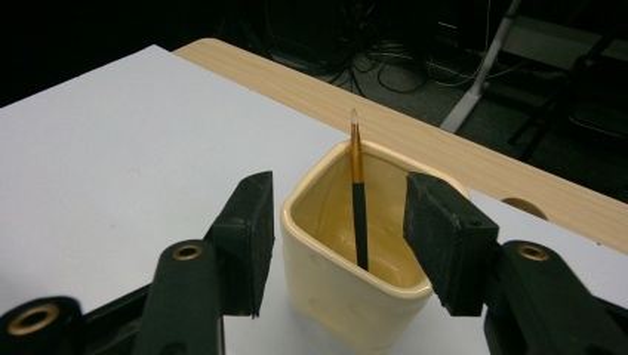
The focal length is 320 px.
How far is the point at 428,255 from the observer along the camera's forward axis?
0.279 feet

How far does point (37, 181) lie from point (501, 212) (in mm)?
442

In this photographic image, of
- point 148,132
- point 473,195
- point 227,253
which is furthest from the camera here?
point 148,132

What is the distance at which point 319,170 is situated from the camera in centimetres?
18.0

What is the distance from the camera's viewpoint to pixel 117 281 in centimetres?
24.6

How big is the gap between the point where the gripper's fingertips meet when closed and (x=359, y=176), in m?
0.081

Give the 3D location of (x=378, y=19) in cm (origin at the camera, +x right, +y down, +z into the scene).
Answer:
(36.6, -88.6, 180.7)

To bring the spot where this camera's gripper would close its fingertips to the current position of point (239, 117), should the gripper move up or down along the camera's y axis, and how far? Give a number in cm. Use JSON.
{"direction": "up", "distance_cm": 7.7}

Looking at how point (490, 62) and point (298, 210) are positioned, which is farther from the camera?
point (490, 62)

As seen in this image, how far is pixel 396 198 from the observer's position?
8.21 inches

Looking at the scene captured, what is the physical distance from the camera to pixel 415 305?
0.461ft

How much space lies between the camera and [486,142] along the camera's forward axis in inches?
52.81

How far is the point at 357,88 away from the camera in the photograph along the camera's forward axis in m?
1.579

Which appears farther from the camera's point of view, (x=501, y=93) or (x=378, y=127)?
(x=501, y=93)

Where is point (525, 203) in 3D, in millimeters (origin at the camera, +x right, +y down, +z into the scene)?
(221, 28, 334)

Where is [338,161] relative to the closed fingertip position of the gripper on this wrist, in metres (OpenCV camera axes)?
(0.006, -0.016, 0.082)

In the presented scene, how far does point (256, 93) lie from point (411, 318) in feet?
1.106

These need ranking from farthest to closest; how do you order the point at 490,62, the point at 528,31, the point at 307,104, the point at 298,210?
1. the point at 490,62
2. the point at 528,31
3. the point at 307,104
4. the point at 298,210

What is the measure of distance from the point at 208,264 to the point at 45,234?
0.967 ft

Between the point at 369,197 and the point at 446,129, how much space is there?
4.125 ft

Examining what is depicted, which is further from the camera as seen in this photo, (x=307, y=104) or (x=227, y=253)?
(x=307, y=104)

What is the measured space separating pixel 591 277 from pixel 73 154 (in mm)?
491

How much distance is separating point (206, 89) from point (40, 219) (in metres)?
0.230

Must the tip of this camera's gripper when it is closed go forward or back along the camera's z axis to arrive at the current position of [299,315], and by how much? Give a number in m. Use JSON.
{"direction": "forward", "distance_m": 0.120}

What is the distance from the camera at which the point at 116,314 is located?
2.44 inches

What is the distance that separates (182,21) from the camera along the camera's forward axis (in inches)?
51.57

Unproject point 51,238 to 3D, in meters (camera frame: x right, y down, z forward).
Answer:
(-0.220, 0.052, 0.268)
